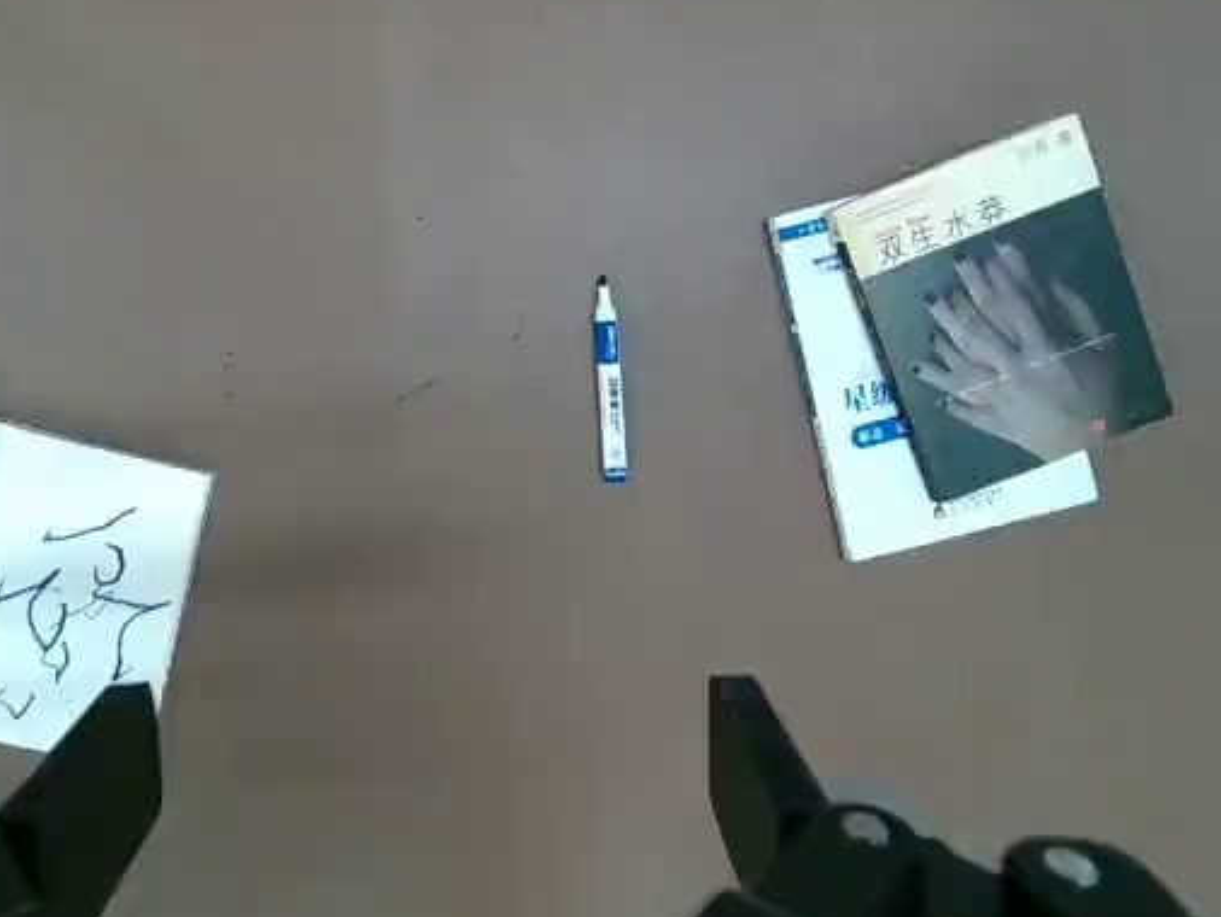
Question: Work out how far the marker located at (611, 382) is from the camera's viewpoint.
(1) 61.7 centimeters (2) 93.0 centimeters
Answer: (1) 61.7 centimeters

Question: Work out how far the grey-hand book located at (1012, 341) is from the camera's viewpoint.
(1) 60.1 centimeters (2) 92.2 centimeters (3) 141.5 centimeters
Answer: (1) 60.1 centimeters

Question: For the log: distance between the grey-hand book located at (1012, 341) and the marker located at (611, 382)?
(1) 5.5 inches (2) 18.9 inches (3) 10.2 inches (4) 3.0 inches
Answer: (3) 10.2 inches

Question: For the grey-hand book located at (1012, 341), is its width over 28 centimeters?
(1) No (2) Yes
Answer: (1) No

